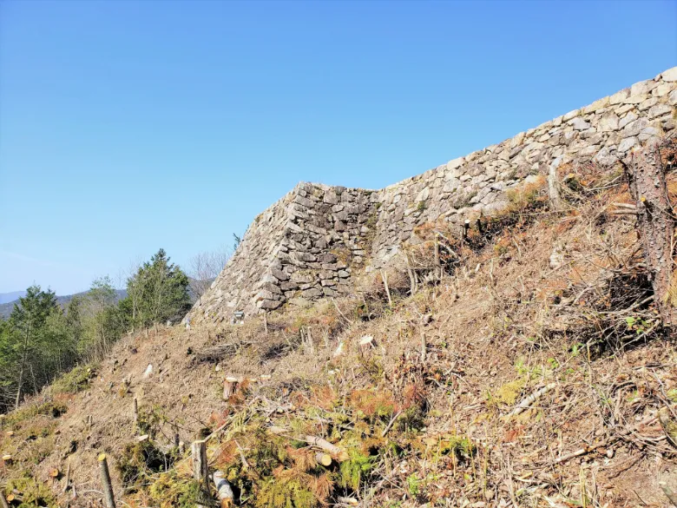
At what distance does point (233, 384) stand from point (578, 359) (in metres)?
4.80

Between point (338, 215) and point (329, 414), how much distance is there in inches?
376

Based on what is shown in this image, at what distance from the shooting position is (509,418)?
3.79m

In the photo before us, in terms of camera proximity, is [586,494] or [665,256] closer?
[586,494]

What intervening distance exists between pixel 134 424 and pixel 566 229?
8.20 m

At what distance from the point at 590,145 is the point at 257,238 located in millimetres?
10800

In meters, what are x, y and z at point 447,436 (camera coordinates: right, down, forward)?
(1.08, 1.81, 3.87)

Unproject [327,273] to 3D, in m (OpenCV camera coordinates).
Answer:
(-0.34, 0.63, 12.34)

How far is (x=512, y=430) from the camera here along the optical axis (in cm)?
365

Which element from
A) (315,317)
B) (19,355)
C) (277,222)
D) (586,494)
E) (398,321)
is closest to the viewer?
(586,494)

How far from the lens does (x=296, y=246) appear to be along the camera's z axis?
1233cm

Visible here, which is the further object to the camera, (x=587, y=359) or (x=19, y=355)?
(x=19, y=355)

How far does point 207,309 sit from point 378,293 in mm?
8451

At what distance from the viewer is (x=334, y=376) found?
5.69m

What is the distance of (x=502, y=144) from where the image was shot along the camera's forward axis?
33.5 ft

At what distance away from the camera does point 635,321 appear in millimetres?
3838

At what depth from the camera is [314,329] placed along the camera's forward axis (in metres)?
8.62

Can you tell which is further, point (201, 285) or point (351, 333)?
point (201, 285)

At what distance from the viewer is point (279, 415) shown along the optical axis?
509 centimetres

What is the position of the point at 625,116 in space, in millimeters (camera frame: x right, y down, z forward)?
(5813, -2779, 7883)

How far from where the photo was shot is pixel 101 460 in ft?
11.7

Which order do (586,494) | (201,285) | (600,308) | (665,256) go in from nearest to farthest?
(586,494) → (665,256) → (600,308) → (201,285)

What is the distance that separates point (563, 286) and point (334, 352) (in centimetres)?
376
